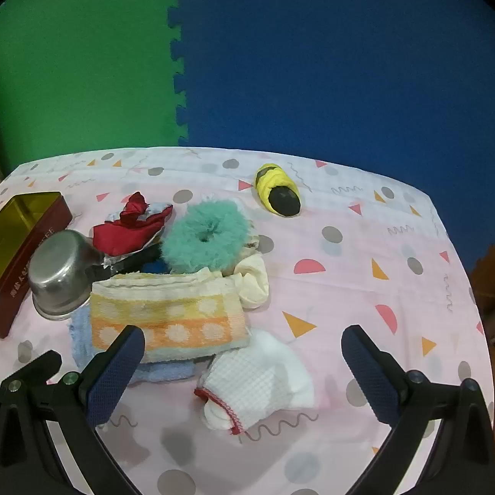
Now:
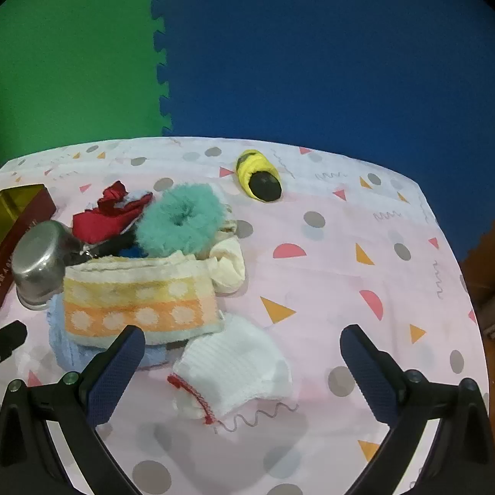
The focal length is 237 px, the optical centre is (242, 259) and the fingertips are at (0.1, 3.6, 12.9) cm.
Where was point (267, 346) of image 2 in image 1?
[290, 360]
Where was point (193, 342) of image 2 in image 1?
[221, 357]
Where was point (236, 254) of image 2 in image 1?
[260, 270]
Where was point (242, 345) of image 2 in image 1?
[268, 359]
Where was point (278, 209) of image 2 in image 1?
[297, 223]
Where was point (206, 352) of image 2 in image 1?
[233, 366]
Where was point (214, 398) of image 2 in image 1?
[242, 410]
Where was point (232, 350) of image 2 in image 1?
[258, 364]
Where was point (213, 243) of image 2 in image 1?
[238, 259]
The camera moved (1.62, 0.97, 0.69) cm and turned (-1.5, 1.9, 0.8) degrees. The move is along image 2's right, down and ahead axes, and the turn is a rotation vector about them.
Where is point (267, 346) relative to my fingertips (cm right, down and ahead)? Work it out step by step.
Match in image 1: (290, 360)
Lens distortion: too large to triangulate
Depth by eye ~ 18.1 cm
Right of the camera ~ 2.0 cm
Down from the camera ~ 7.1 cm
Offset = (right, down, depth) - fingertips = (2.0, 7.1, 18.1) - (0.1, 3.6, 12.9) = (1.9, 3.5, 5.2) cm
Would the fingertips close on that exact spot? no
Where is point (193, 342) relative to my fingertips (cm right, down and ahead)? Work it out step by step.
Match in image 1: (221, 357)
Lens distortion: small
Corrected for the turn = (221, 357) rotated by (1.5, -1.9, -0.8) degrees = (215, 350)
Parallax in x = 215 - 193 = 22 px
Pixels from centre = 215 - 242 = -27 px
Depth = (focal length * move right - pixels from centre * move ahead) / parallax = (237 * 1.62 - (-27) * 0.69) / 22 = (383.94 - (-18.63)) / 22 = 402.57 / 22 = 18.3 cm
Right of the camera ~ -4.0 cm
Down from the camera ~ 6.8 cm
Offset = (right, down, depth) - fingertips = (-4.0, 6.8, 18.3) - (0.1, 3.6, 12.9) = (-4.1, 3.2, 5.4) cm
Would the fingertips close on that exact spot? no
